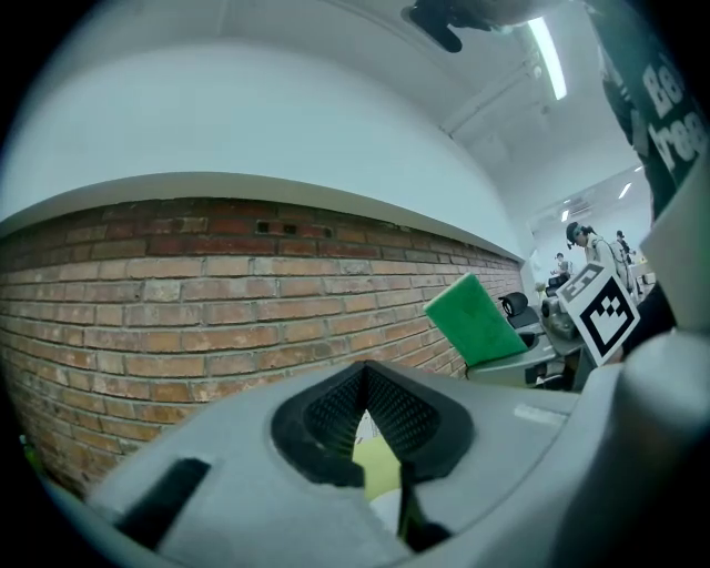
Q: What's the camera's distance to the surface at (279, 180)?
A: The surface at (279, 180) sits about 33.2 cm away.
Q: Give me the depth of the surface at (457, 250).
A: About 93.9 cm.
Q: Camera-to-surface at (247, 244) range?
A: I'd estimate 39.0 cm.
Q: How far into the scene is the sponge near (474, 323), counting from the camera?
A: It's about 16.2 cm away.
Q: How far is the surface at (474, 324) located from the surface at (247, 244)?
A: Looks like 50.3 cm.
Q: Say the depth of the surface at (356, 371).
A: That's 9.6 cm.
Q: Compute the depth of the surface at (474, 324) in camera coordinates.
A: It's about 16.2 cm away.
